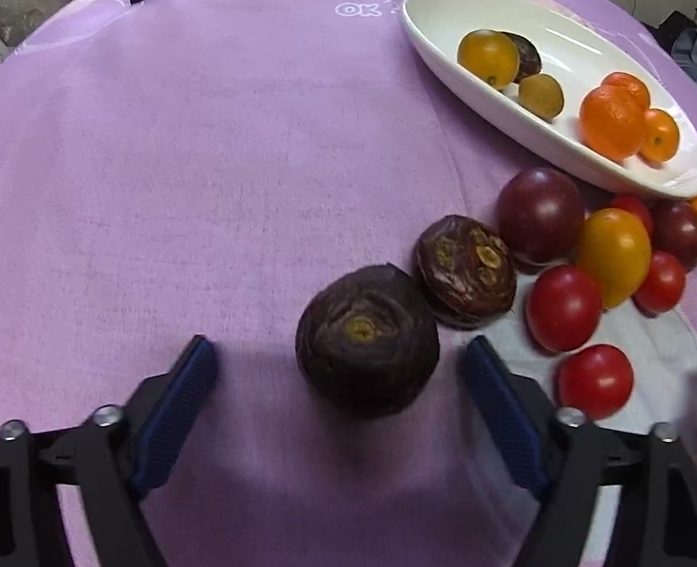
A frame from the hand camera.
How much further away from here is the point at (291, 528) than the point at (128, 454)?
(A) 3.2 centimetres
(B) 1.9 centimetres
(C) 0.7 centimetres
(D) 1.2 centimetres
A
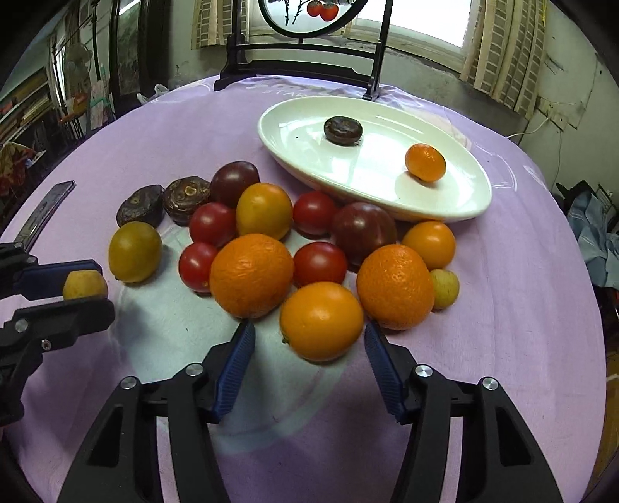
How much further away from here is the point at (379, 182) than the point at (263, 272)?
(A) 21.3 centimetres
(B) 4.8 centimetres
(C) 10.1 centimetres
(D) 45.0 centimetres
C
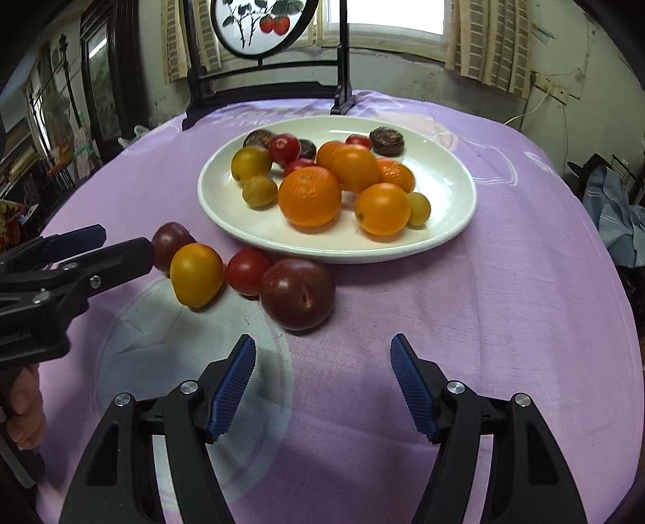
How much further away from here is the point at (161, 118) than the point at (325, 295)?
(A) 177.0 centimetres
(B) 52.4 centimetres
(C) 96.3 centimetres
C
